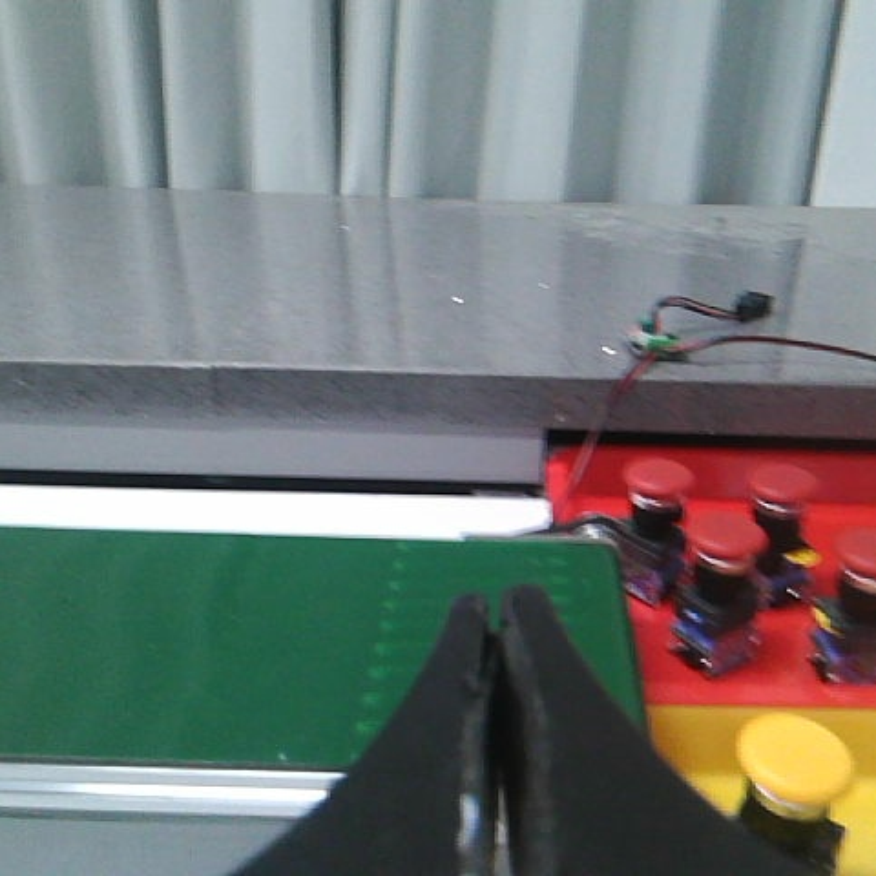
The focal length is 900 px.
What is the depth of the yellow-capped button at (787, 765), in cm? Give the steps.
Physical span ≈ 3.4 cm
Edges: (760, 799), (821, 726)
Span in the image = √((821 - 760)² + (799 - 726)²) = 95 px
Distance = focal length · physical span / span in the image = 900 · 3.4 / 95 = 32.2 cm
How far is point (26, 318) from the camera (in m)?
0.67
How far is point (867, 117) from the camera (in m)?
1.13
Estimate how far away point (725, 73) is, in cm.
113.7
